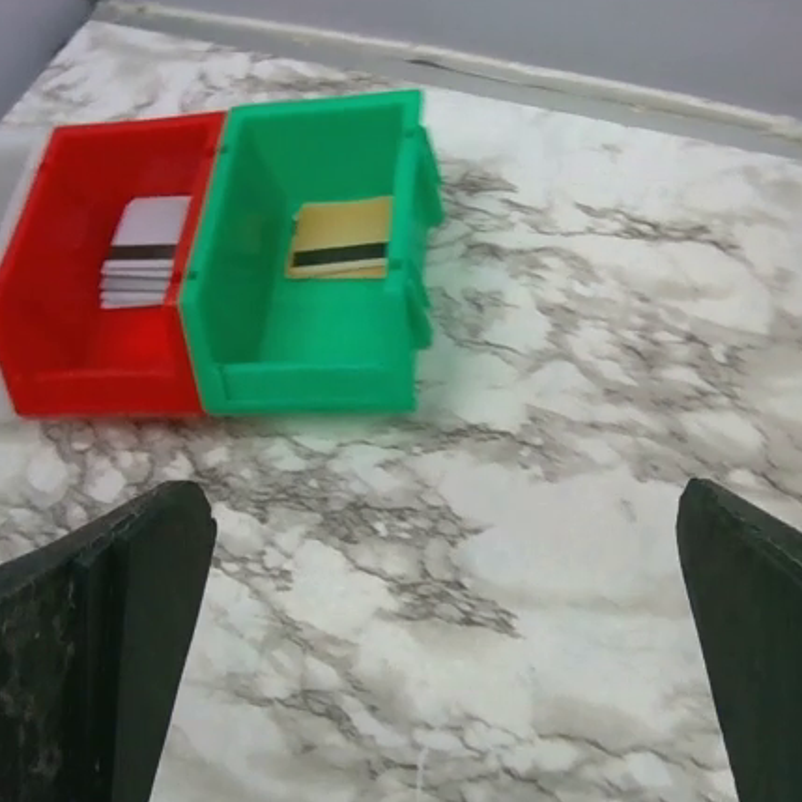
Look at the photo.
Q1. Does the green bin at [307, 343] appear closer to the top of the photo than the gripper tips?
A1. Yes.

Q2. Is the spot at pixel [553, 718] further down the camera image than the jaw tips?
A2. Yes.

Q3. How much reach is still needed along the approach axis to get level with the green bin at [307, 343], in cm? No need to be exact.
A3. Approximately 26 cm.

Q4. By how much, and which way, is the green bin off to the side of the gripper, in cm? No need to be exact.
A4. Left: 9 cm.

